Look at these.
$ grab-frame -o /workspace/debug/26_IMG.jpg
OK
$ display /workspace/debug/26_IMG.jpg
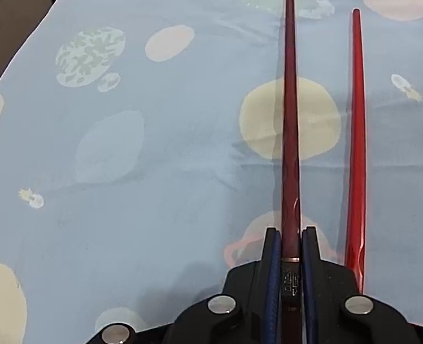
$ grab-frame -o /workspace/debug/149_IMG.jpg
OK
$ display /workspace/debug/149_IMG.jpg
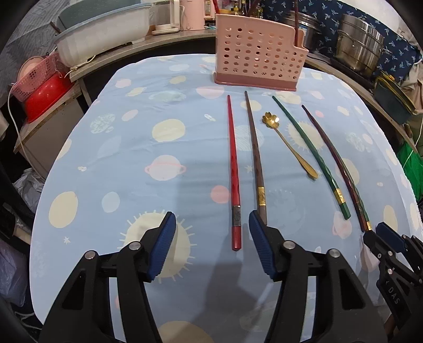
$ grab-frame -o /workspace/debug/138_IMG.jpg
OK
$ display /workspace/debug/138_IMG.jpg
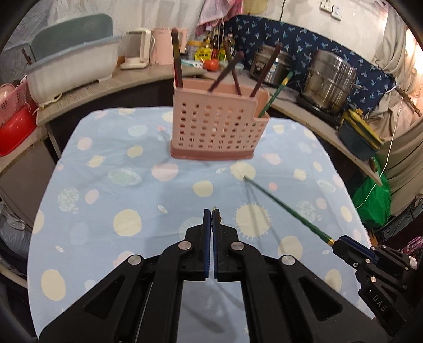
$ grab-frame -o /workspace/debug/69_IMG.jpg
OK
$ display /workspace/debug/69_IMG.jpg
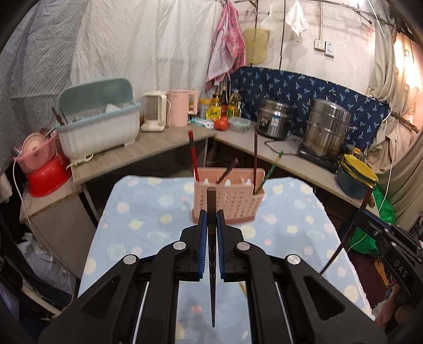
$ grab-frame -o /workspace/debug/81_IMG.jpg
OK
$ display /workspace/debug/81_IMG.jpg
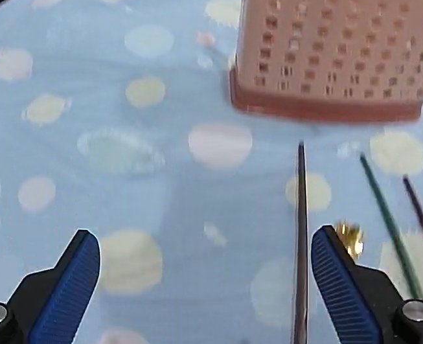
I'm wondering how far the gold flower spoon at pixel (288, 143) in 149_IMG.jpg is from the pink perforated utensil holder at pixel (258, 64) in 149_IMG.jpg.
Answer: Roughly 175 mm.
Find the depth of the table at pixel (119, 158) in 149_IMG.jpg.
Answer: Roughly 183 mm.
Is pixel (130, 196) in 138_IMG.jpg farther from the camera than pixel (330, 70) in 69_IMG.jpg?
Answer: No.
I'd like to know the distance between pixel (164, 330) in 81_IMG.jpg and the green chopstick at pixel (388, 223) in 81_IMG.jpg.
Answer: Roughly 176 mm.
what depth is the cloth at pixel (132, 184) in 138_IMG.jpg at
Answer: Roughly 260 mm.
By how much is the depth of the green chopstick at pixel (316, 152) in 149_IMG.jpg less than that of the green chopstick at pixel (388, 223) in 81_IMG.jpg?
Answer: 89 mm.
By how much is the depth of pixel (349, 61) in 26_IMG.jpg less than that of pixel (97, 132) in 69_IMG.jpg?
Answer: 367 mm.
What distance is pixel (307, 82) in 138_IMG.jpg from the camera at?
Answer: Roughly 679 mm.
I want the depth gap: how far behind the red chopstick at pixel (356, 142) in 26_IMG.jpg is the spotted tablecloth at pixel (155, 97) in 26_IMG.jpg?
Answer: Roughly 35 mm.
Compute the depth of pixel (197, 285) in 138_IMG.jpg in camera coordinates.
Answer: Roughly 174 mm.
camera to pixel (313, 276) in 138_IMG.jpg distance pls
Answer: Roughly 49 mm.
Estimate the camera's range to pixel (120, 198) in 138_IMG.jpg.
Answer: Roughly 237 mm.
